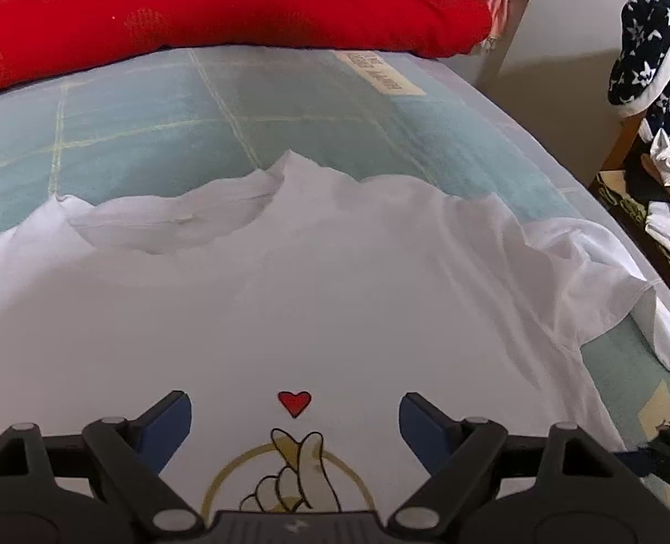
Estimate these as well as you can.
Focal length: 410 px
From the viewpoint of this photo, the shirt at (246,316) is 21.6cm away.
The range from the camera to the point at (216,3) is 43.0cm.
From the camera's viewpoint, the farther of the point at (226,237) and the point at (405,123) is the point at (405,123).
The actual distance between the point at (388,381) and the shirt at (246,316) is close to 8.4cm.
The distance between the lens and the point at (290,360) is 20.6cm.
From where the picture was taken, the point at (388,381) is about 21.3cm away.
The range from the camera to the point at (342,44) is 55.5cm.
